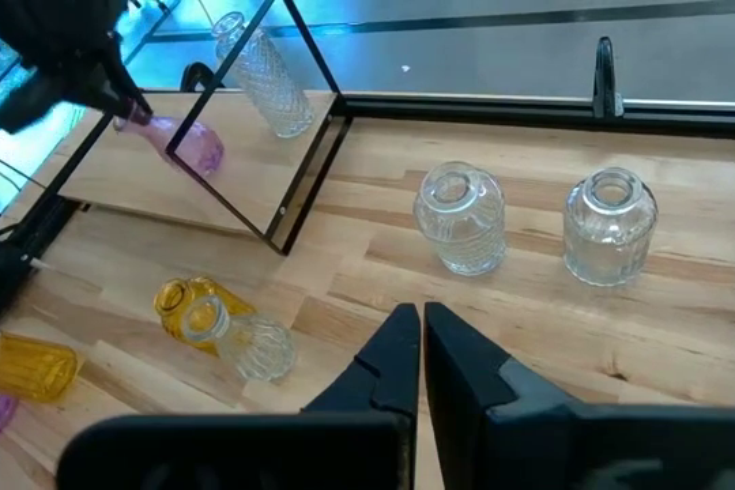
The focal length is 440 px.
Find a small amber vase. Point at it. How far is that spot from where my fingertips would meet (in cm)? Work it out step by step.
Where the fingertips would meet: pixel (420, 319), depth ≈ 10.9 cm
Small amber vase: pixel (25, 368), depth ≈ 46.5 cm
Forward = object depth - fingertip depth = 46.5 - 10.9 = 35.6 cm
Right of the fingertips ≈ -38.7 cm
Down from the fingertips ≈ 11.3 cm
Straight-line distance = √(forward² + right² + down²) = √(35.6² + (-38.7)² + 11.3²) = 53.8 cm
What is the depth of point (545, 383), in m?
0.066
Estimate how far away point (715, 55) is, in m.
1.403
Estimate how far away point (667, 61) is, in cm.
145.3
